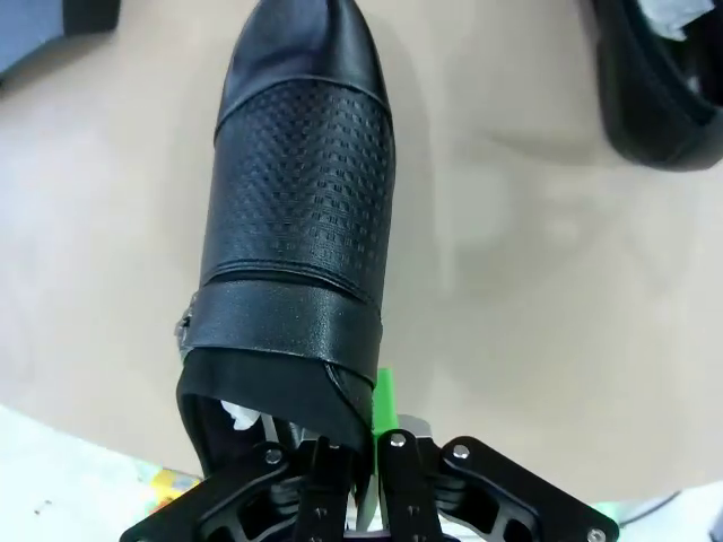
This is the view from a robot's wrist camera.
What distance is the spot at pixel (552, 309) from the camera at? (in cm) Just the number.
23.8
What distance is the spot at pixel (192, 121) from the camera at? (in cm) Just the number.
26.1
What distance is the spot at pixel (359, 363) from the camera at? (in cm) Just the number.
11.4
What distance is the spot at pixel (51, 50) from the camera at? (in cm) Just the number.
27.5
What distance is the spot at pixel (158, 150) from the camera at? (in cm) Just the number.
27.2
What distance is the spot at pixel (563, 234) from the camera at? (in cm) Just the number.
22.7
